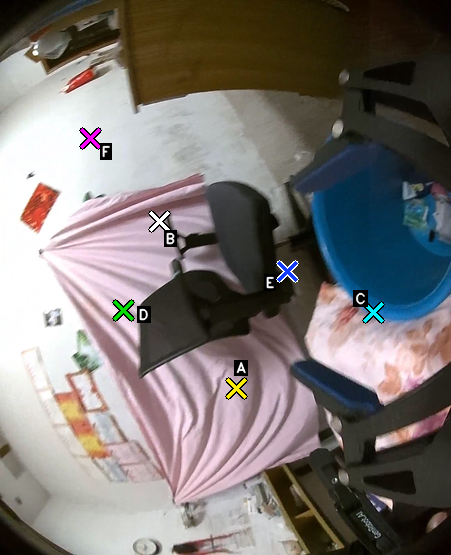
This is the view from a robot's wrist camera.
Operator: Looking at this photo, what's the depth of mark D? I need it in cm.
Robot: 99.0 cm.
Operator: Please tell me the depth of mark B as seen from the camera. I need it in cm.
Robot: Roughly 105.5 cm.
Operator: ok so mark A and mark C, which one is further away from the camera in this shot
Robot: Probably mark A.
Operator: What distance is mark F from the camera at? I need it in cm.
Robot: 105.8 cm from the camera.
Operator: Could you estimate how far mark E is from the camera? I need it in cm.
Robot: 115.5 cm or so.
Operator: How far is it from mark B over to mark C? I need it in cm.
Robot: ~105.3 cm
